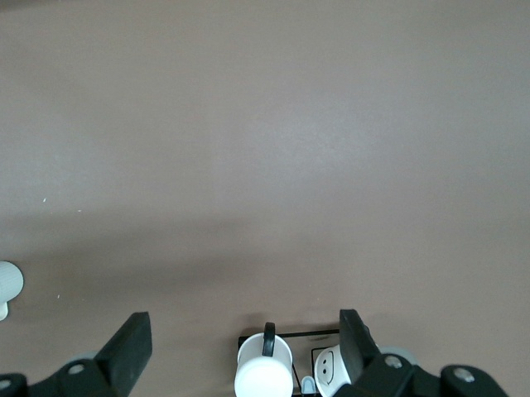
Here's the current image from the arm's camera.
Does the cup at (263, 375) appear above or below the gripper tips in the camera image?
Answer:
The cup at (263, 375) appears below the gripper tips in the camera image.
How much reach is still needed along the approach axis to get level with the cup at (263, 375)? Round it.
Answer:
Only counting the approach direction, the cup at (263, 375) is forward of the fingertip plane by 27 cm.
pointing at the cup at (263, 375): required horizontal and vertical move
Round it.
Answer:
Before approaching the cup at (263, 375), the arm must first move 1 cm to the right and 23 cm down.
